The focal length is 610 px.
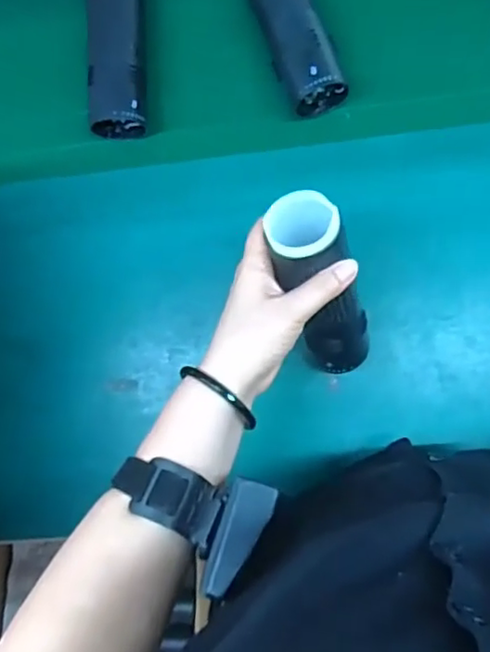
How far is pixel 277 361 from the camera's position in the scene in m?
0.400

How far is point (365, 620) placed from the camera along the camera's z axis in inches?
8.39

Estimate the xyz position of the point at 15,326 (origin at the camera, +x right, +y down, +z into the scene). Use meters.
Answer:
(-0.235, 0.001, 0.629)

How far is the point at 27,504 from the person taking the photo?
590 mm

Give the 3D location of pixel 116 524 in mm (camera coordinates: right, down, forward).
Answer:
(-73, 112, 351)

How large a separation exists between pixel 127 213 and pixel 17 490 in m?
0.289

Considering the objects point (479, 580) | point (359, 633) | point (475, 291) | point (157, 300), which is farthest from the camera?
point (157, 300)

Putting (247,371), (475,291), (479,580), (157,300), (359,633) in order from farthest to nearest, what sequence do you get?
(157,300), (475,291), (247,371), (479,580), (359,633)

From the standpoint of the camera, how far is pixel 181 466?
374 mm

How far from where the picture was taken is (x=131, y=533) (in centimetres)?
35.0

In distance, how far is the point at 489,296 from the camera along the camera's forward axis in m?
0.527

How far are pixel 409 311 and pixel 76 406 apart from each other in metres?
0.330

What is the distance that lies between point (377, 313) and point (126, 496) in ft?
0.942

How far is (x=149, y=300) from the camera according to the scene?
1.921 ft

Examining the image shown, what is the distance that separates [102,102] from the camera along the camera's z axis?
1.862 ft

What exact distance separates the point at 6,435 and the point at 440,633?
51.6 cm

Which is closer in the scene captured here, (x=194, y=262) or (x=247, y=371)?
(x=247, y=371)

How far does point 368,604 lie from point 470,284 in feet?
1.207

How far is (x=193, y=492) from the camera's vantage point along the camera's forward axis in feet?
1.192

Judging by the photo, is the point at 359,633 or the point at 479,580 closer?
the point at 359,633

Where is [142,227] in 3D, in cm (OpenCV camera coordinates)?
(-10.0, -9.6, 59.3)

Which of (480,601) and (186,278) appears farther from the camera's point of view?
(186,278)

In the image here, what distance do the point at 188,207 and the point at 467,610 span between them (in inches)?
17.35
